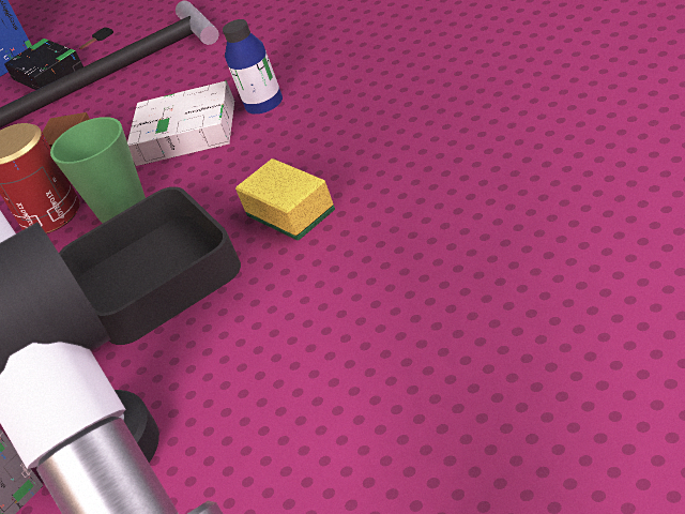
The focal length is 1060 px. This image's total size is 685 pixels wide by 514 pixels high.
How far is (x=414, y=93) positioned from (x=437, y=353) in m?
0.416

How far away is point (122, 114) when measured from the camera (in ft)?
4.521

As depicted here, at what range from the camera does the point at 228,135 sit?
125.6 cm

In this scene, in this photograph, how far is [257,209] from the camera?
3.617 feet

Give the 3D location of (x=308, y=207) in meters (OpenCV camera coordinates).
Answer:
(-0.034, -0.050, 1.073)

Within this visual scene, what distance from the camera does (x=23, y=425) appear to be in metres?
0.504

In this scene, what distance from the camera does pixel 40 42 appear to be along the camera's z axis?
1546mm

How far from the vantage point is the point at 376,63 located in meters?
1.298

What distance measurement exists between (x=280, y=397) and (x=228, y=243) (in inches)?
7.69

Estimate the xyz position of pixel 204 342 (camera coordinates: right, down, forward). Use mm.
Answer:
(-131, 81, 1004)

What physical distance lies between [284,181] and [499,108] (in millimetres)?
255

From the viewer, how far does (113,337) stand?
1.029 metres

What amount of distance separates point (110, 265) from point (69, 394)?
640 millimetres

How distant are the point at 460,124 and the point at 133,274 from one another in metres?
0.387

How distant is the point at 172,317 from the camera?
1.044 metres

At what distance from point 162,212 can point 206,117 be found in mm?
156

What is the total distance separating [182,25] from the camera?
4.833 feet

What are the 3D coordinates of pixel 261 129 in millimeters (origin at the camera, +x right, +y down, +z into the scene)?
(-96, -152, 1258)

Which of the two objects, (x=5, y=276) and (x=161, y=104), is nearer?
(x=5, y=276)
